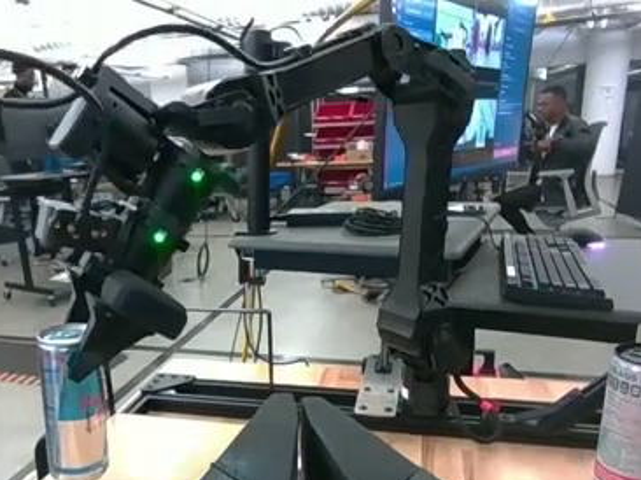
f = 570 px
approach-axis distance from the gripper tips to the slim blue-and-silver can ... 13.0 inches.
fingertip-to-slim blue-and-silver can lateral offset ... 6.1 inches left.
